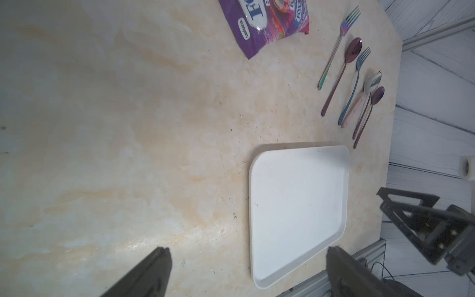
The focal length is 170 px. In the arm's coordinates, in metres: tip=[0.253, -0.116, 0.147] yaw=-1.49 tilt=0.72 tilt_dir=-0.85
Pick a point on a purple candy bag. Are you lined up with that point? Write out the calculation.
Purple candy bag: at (263, 22)
Spot straight below the gripper: (178, 192)
Gap right in the picture ≈ 0.103 m
Gap up in the picture ≈ 0.203 m
Picture right, in the arm's axes = (cos(yaw), sin(yaw)) = (cos(-1.49), sin(-1.49)) = (0.081, -0.997)
Picture up, in the arm's axes = (-sin(yaw), cos(yaw)) = (0.997, 0.081)
Move = gap right * picture right + gap up * picture up = 0.103 * (0.081, -0.997) + 0.203 * (0.997, 0.081) = (0.211, -0.086) m
Goal = tip + move = (0.253, -0.116) + (0.211, -0.086) = (0.464, -0.202) m
Distance to move = sqrt(0.211^2 + (-0.086)^2) = 0.228 m
Lined up (within 0.02 m)? 0.228 >= 0.02, so no
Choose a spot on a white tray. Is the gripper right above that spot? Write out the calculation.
White tray: at (297, 178)
Spot straight below the gripper: (178, 192)
Gap right in the picture ≈ 0.224 m
Gap up in the picture ≈ -0.010 m (as if seen from straight overhead; perspective puts the point's pixel above the landing spot)
Picture right, in the arm's axes = (cos(yaw), sin(yaw)) = (cos(-1.49), sin(-1.49)) = (0.081, -0.997)
Picture up, in the arm's axes = (-sin(yaw), cos(yaw)) = (0.997, 0.081)
Move = gap right * picture right + gap up * picture up = 0.224 * (0.081, -0.997) + (-0.010) * (0.997, 0.081) = (0.008, -0.224) m
Goal = tip + move = (0.253, -0.116) + (0.008, -0.224) = (0.261, -0.340) m
Distance to move = sqrt(0.008^2 + (-0.224)^2) = 0.224 m
Lined up (within 0.02 m)? 0.224 >= 0.02, so no
